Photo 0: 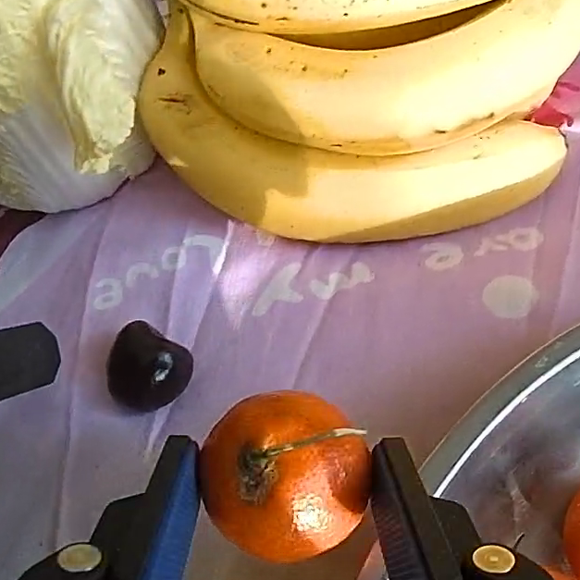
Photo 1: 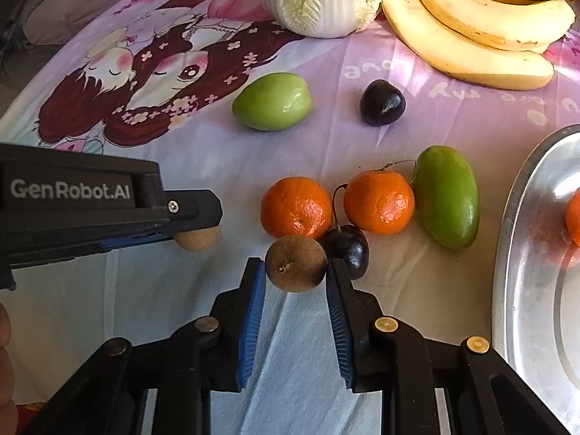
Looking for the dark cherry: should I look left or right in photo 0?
left
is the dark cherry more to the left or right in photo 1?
right
